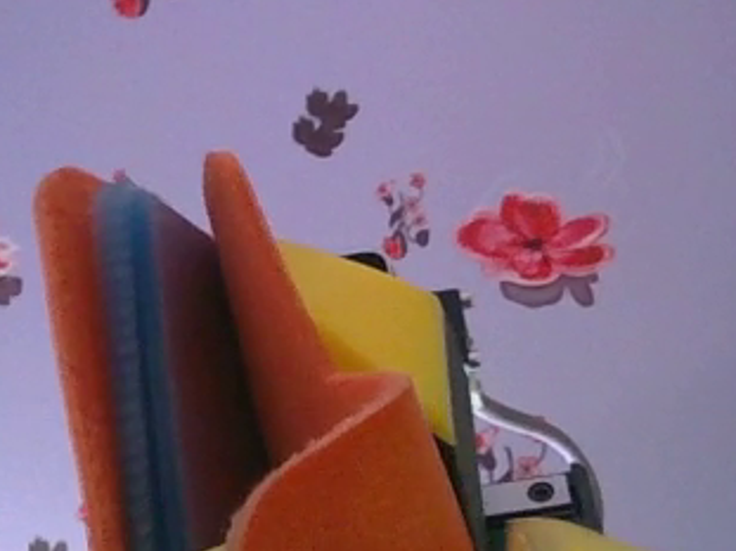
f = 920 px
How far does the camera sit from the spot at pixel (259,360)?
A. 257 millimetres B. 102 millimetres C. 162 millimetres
B.
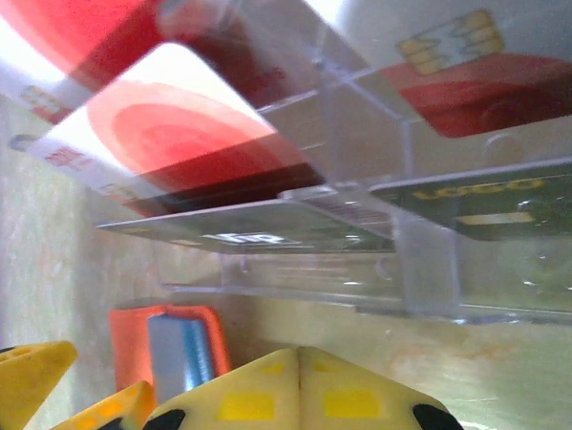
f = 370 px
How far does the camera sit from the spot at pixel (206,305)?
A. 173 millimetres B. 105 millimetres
A.
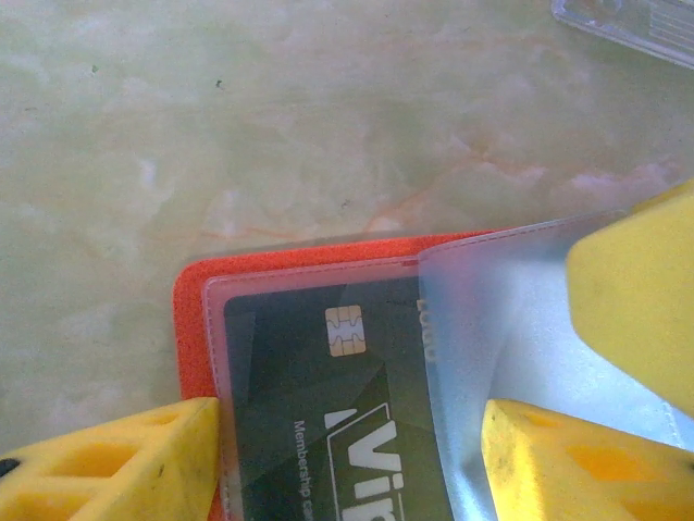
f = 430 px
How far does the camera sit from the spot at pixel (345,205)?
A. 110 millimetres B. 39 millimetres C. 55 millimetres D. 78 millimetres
A.
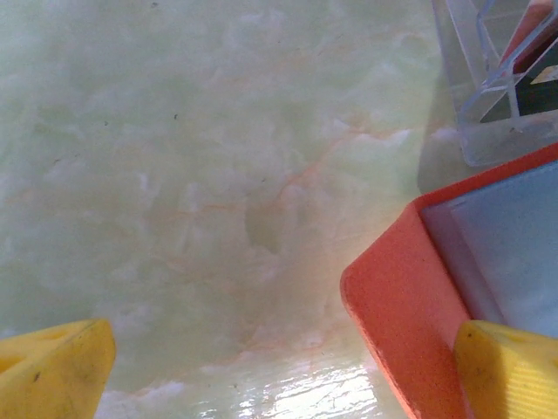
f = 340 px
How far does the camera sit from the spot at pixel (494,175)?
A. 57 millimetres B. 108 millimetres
B.
